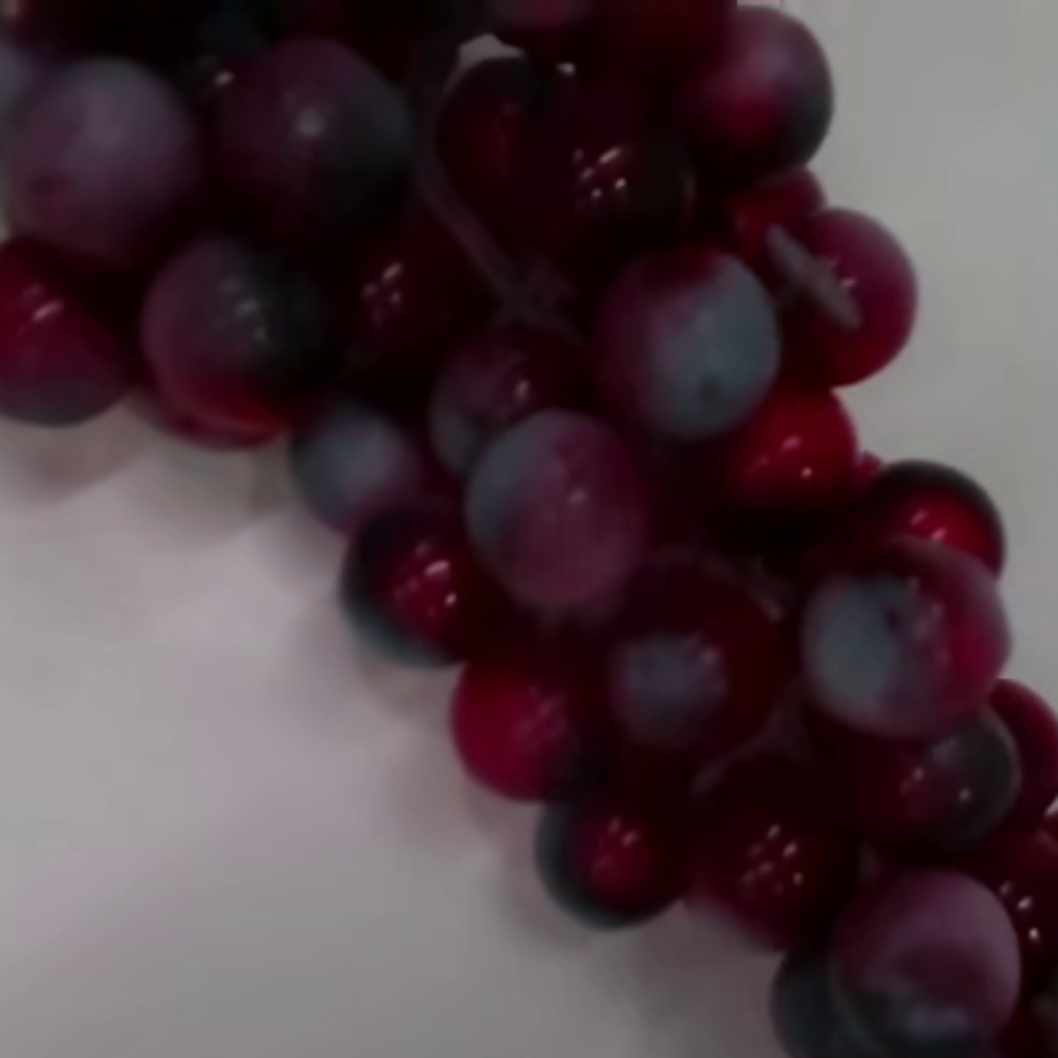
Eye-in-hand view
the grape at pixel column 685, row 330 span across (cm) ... 1.7
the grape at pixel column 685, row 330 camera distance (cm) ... 14.5
